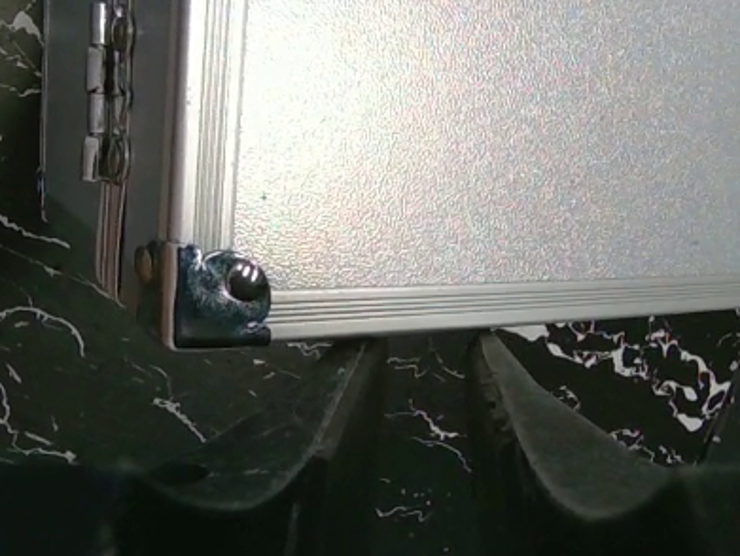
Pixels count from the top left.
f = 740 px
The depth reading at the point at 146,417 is 27 centimetres.
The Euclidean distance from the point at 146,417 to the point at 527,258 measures 18 centimetres.
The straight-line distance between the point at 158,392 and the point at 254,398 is 4 centimetres.
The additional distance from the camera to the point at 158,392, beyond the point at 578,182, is 13 centimetres.
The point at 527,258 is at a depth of 14 centimetres.
